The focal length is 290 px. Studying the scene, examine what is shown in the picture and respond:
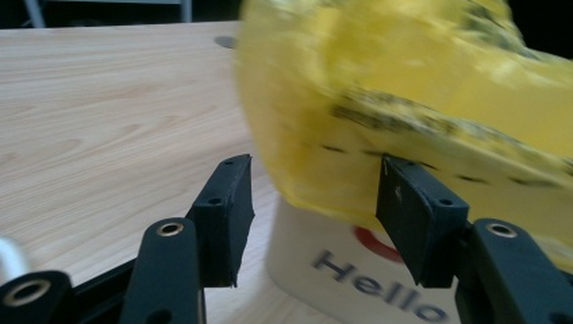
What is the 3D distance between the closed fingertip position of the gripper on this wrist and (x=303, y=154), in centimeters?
1.3

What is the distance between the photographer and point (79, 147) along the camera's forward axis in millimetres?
240

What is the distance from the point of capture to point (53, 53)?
33.4 centimetres

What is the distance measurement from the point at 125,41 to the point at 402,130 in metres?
0.428

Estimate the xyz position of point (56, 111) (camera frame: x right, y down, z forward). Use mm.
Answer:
(-211, -47, 266)

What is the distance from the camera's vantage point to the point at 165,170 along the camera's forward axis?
0.800 ft

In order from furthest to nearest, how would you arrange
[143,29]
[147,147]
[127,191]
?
[143,29]
[147,147]
[127,191]

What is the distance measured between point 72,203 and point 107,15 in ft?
6.721

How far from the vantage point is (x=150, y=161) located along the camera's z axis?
0.812ft

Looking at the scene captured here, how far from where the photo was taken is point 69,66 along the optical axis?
0.322 meters

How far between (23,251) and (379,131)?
0.694 ft

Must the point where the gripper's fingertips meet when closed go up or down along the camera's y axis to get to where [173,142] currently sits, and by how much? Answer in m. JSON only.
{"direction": "up", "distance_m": 0.026}

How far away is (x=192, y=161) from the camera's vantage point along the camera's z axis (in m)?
0.259

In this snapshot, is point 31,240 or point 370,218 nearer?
point 370,218

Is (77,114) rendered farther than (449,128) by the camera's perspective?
Yes

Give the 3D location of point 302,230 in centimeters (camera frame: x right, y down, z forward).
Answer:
(0.8, 3.4, 14.9)

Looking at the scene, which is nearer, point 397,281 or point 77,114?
point 397,281

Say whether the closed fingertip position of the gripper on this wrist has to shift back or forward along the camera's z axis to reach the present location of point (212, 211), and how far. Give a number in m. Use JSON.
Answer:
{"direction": "back", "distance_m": 0.041}

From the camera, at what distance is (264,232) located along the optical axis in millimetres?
221

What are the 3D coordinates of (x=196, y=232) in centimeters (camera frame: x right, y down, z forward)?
(-2.1, 1.6, 6.7)

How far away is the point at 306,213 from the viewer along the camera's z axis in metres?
0.138

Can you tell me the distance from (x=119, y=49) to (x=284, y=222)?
0.354 meters

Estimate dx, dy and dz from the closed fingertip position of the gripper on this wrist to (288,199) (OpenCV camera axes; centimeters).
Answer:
(-0.9, 0.7, 0.2)

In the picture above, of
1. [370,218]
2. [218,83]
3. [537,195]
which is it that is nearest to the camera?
[537,195]

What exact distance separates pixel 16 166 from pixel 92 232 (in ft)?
0.284

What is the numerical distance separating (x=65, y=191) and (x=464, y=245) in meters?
0.245

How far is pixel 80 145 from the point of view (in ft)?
0.798
